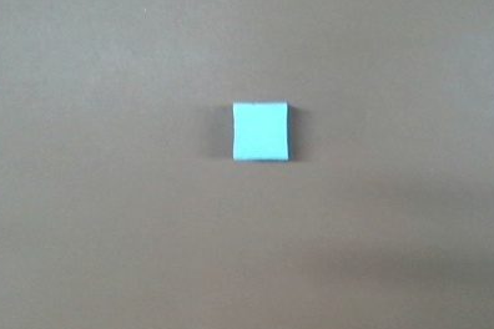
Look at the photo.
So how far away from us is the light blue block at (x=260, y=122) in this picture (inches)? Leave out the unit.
20.8
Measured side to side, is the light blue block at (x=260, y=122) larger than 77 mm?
no
